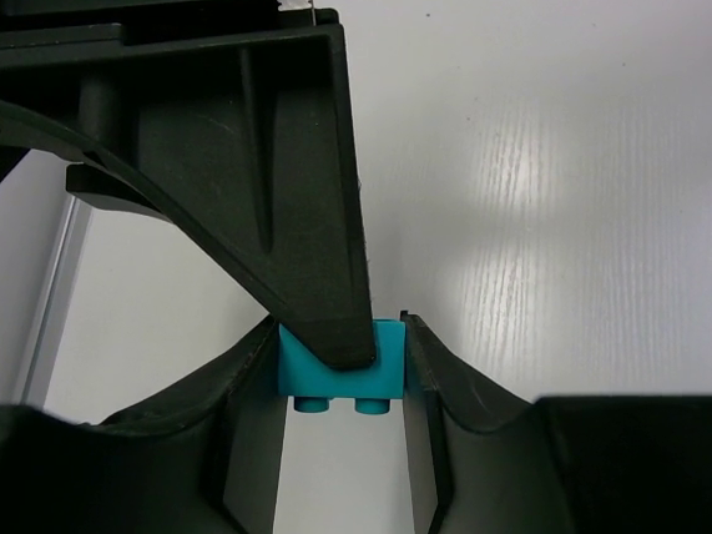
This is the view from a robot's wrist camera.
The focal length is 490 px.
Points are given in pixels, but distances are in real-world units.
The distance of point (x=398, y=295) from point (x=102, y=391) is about 0.272 meters.
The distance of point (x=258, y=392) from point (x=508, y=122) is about 0.340 meters.
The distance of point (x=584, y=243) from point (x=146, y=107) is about 0.298 meters.
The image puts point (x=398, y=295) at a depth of 0.365 meters.
